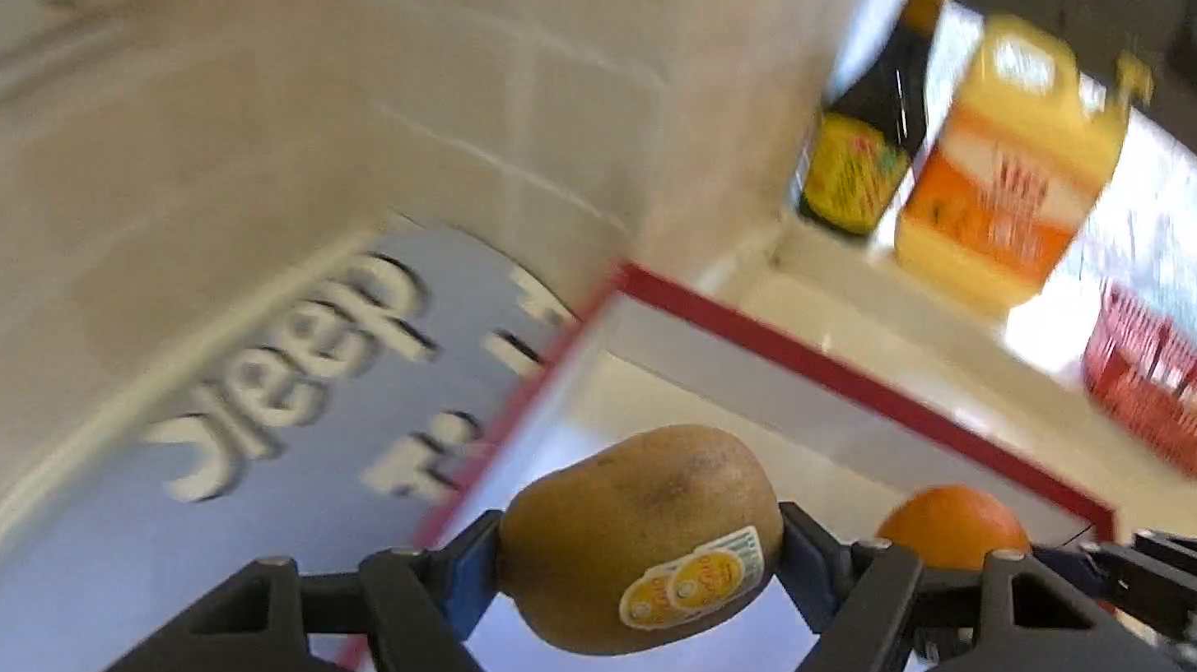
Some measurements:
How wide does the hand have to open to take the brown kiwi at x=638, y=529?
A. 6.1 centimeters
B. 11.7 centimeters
A
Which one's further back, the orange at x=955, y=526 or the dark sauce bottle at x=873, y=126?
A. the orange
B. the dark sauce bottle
B
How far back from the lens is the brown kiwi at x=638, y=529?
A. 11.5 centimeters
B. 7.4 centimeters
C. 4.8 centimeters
A
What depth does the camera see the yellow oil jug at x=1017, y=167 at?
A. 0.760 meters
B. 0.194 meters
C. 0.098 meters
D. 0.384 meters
D
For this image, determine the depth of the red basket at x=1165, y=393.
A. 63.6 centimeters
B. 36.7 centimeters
B
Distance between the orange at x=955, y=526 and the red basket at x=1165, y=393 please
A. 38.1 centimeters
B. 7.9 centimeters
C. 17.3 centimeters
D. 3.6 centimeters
A
